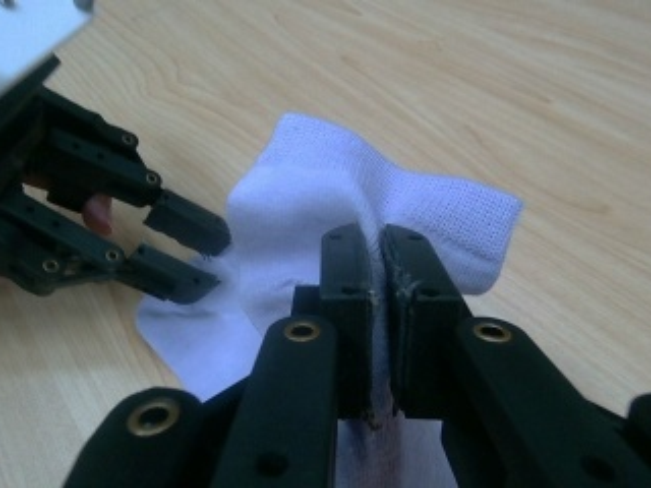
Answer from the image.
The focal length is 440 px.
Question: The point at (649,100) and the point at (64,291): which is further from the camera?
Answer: The point at (649,100)

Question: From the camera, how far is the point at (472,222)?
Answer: Approx. 9.6 cm

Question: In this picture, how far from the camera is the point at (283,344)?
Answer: Approx. 6.8 cm

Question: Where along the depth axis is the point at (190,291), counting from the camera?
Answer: Approx. 20.4 cm

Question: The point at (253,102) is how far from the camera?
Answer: Approx. 31.7 cm

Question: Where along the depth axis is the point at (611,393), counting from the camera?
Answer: Approx. 18.6 cm

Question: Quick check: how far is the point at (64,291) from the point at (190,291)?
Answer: Approx. 8.5 cm

